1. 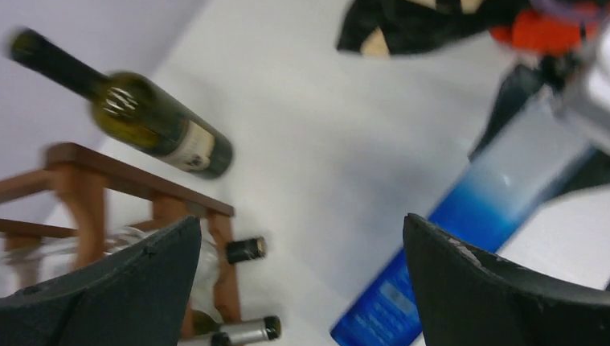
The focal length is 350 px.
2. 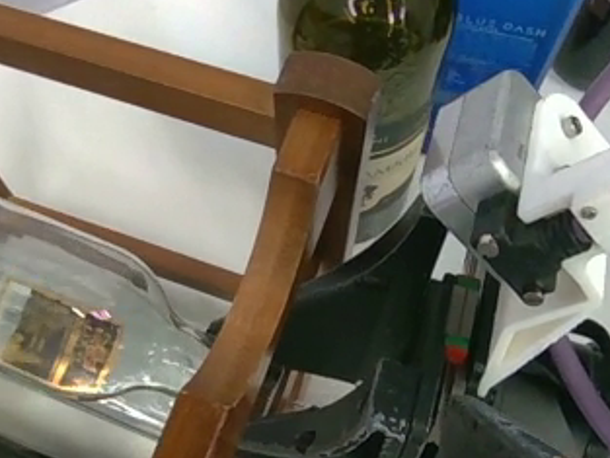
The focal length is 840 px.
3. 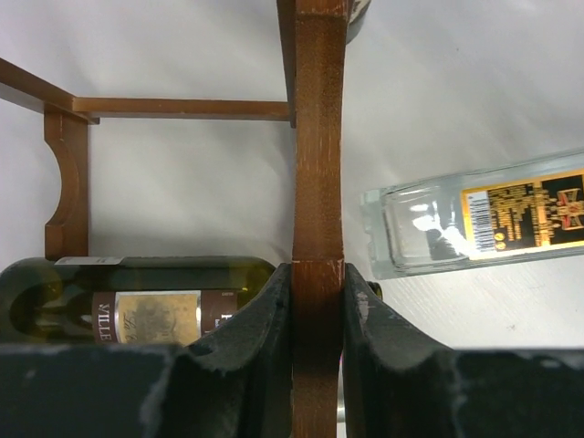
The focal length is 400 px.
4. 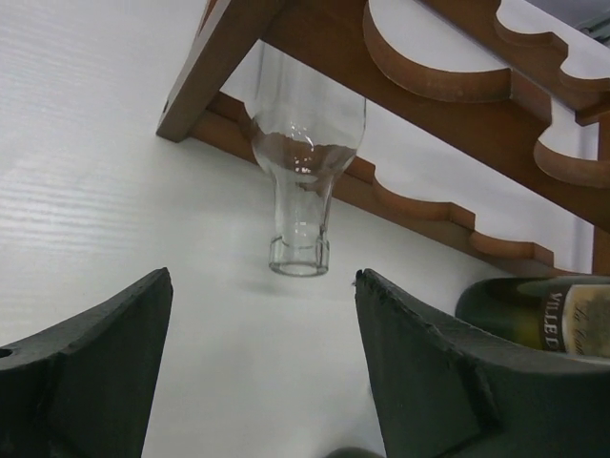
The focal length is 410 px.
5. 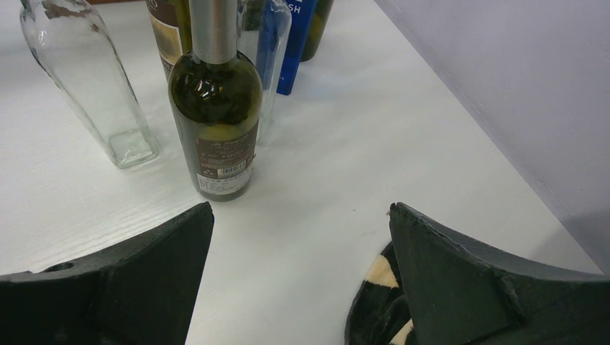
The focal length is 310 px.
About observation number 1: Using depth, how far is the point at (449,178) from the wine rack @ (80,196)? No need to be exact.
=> About 39 centimetres
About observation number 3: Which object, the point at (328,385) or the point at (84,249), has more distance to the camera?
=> The point at (84,249)
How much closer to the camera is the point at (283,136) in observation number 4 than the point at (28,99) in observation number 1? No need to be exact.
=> 29 centimetres
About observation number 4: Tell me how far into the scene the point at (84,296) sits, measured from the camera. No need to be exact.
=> About 21 centimetres
